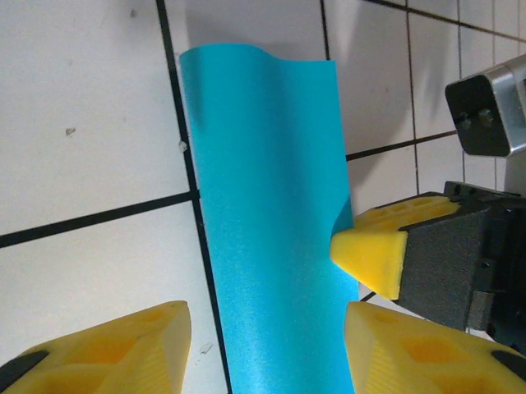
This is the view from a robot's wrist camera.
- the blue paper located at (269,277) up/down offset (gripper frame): 25 mm down
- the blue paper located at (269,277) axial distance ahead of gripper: 47 mm
